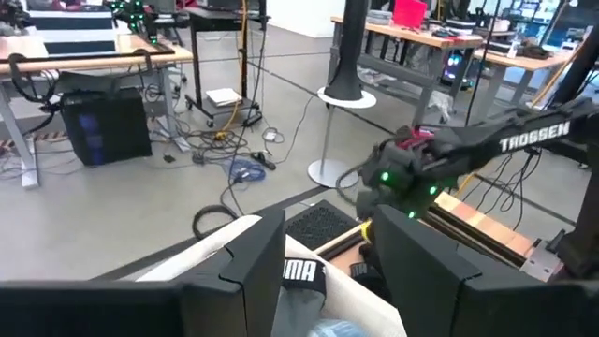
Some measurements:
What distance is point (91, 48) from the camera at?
Around 189.8 centimeters
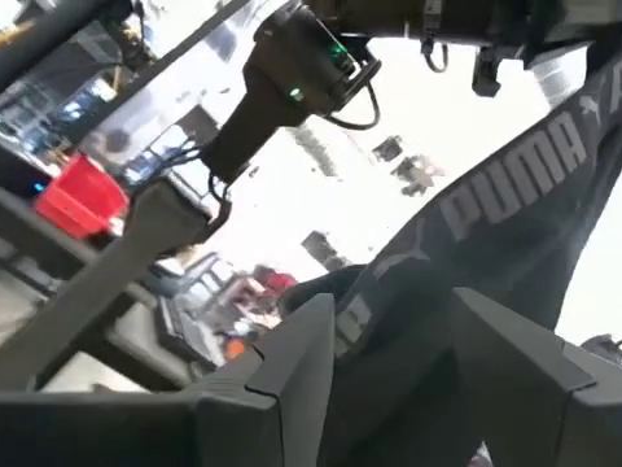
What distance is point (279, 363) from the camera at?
Around 6.8 centimeters
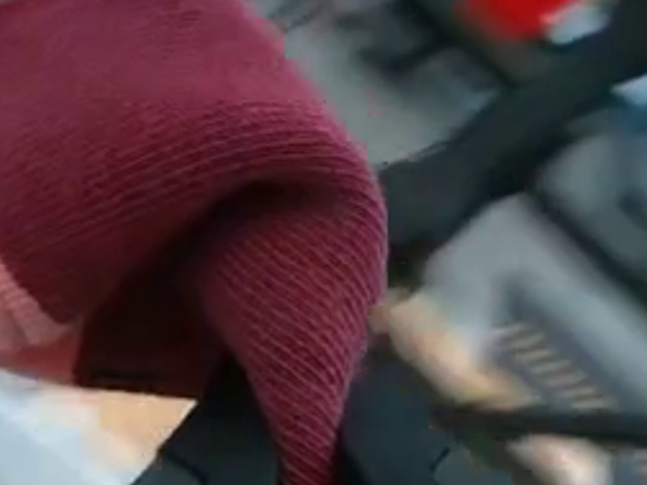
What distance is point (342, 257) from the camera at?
Around 9.3 centimeters
